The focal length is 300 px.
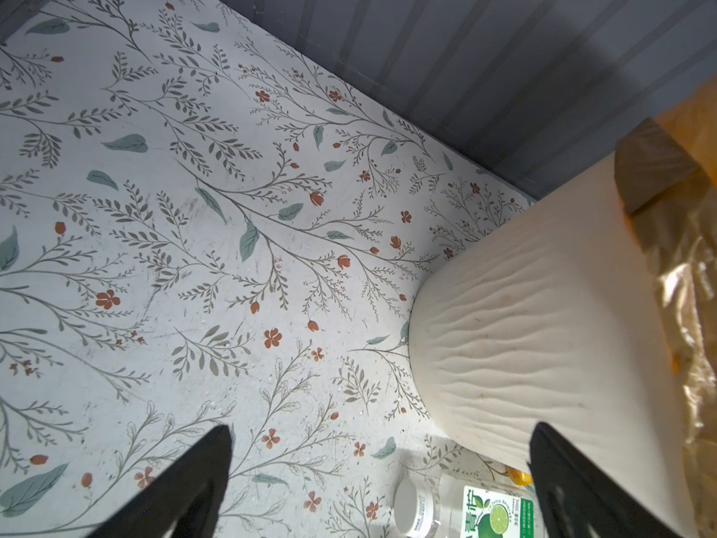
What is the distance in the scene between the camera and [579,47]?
32.7 centimetres

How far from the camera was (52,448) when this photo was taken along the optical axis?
0.715 feet

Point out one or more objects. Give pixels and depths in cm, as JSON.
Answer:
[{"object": "lime-labelled bottle", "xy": [494, 510], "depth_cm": 27.9}]

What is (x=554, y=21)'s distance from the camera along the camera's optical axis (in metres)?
0.313

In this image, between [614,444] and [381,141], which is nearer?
[614,444]

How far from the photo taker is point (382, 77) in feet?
1.383

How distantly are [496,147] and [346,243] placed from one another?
308 mm

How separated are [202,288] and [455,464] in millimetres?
305

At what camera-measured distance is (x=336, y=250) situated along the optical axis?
1.107 ft

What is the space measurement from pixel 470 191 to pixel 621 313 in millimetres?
344

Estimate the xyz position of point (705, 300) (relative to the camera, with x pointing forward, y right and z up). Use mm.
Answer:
(92, 116, -10)

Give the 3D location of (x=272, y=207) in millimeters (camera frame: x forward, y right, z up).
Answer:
(323, -88, 60)

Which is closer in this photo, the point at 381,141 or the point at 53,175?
the point at 53,175

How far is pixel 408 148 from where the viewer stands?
423 millimetres

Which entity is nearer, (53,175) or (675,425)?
(675,425)

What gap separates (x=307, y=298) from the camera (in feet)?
1.021

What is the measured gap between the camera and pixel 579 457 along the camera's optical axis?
0.073 metres

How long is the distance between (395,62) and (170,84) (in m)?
0.264
